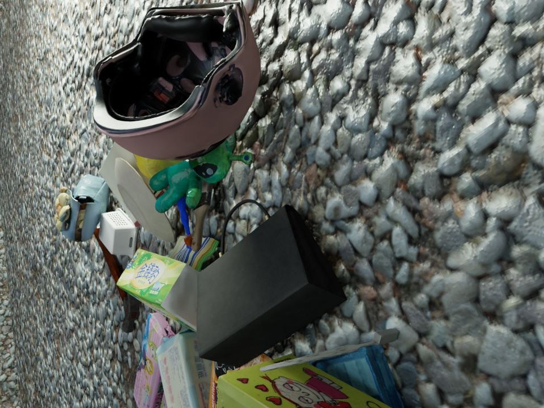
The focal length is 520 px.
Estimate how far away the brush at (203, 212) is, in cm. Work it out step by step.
Edges: (207, 183), (192, 250)
Actual size across the view ~ 10.8 cm
Size in pixels = sqrt((207 - 192)**2 + (250 - 183)**2) = 69 px
Distance from the camera = focal length * actual size / size in pixels = 520 * 10.8 / 69 = 81.4 cm
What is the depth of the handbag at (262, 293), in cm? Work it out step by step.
Edges: (196, 347), (330, 264)
Actual size across the view ~ 20.3 cm
Size in pixels = sqrt((330 - 196)**2 + (347 - 264)**2) = 158 px
Distance from the camera = focal length * actual size / size in pixels = 520 * 20.3 / 158 = 66.8 cm
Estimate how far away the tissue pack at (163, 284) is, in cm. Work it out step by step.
Edges: (116, 282), (196, 323)
Actual size across the view ~ 14.8 cm
Size in pixels = sqrt((196 - 116)**2 + (323 - 282)**2) = 90 px
Distance from the camera = focal length * actual size / size in pixels = 520 * 14.8 / 90 = 85.5 cm
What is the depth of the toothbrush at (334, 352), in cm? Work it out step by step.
Edges: (260, 368), (399, 333)
Actual size across the view ~ 13.2 cm
Size in pixels = sqrt((399 - 260)**2 + (368 - 333)**2) = 143 px
Distance from the camera = focal length * actual size / size in pixels = 520 * 13.2 / 143 = 48.0 cm
